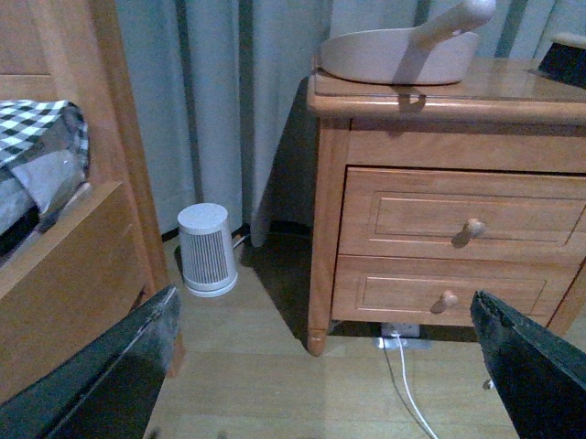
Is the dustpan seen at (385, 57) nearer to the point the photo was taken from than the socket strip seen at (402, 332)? Yes.
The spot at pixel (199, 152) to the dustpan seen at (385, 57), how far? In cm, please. Approximately 50.5 cm.
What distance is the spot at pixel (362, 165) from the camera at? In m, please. Approximately 0.483 m.
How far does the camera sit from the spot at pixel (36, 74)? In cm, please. Approximately 37.3 cm.
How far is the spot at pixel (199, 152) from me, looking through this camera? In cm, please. Approximately 83.2 cm.
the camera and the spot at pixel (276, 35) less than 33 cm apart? No.
